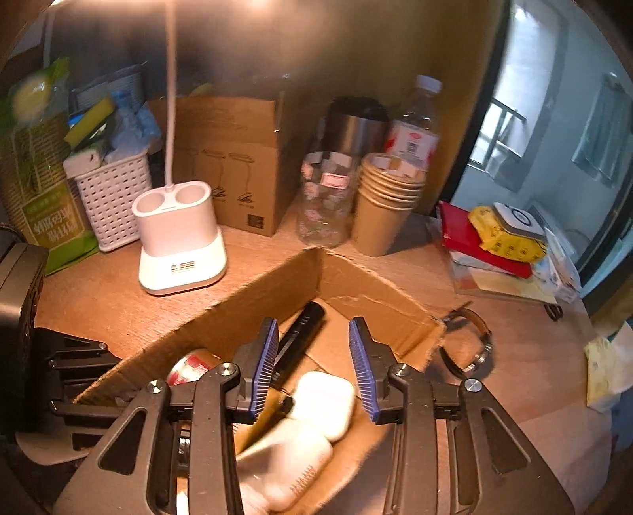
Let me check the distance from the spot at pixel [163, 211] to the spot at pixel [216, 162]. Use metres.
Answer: Estimated: 0.084 m.
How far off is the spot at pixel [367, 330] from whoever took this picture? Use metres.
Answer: The depth is 0.110 m.
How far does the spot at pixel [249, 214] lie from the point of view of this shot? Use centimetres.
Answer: Depth: 29.0 cm.
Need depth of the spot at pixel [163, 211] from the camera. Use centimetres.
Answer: The depth is 20.8 cm.
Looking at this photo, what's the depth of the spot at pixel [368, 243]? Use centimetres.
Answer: It's roughly 29.4 cm from the lens.
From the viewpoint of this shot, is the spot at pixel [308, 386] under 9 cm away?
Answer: No.
